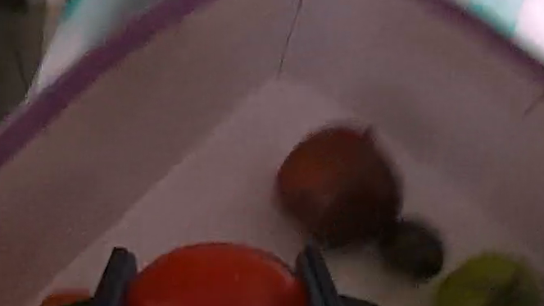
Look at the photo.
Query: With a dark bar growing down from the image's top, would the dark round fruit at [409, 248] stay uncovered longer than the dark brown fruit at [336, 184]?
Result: yes
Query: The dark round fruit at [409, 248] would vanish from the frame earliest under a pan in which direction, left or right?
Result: left
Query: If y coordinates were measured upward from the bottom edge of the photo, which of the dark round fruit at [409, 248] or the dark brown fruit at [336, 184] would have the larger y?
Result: the dark brown fruit
